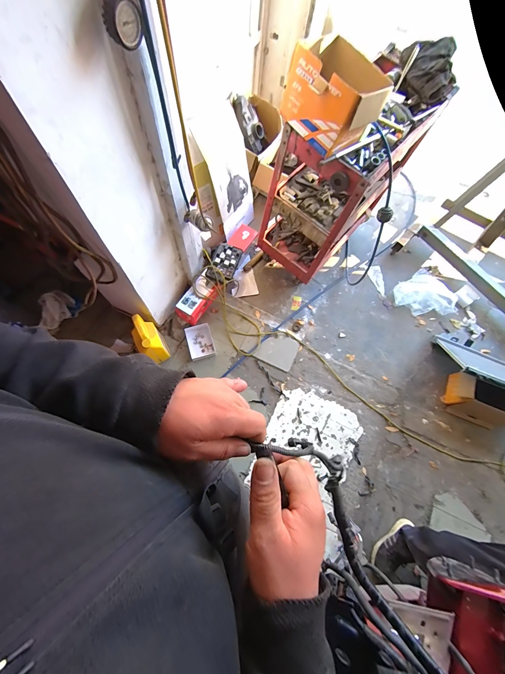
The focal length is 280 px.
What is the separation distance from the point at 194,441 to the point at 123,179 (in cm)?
80.8

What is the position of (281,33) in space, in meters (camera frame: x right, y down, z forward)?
(0.169, -1.788, 1.646)

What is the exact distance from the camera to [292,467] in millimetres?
300

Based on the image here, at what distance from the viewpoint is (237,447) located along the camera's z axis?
309 mm

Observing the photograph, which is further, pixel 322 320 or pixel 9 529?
pixel 322 320

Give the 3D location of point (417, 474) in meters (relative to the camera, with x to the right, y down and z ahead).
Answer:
(0.847, 0.703, 1.430)

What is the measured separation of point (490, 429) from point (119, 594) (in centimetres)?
197.2

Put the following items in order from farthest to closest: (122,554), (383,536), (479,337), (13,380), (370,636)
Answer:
(479,337) → (383,536) → (370,636) → (13,380) → (122,554)

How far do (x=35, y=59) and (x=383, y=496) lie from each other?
185.7cm

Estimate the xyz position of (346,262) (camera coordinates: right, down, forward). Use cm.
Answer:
(60.9, -48.3, 181.6)

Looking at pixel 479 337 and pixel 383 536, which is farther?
pixel 479 337

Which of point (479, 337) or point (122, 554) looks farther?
point (479, 337)

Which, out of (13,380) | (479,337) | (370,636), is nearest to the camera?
(13,380)

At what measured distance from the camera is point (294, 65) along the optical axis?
86.2cm

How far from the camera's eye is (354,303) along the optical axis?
5.766 feet

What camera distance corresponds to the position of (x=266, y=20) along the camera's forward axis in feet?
5.22

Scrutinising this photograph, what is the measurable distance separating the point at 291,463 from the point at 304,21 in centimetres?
236.1

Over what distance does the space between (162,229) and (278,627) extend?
3.850ft

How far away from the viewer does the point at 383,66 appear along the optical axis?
4.080 feet

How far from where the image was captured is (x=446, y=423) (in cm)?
152.1

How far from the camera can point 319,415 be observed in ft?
4.87

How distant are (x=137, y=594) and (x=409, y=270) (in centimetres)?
206.3

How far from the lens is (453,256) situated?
180.8 cm
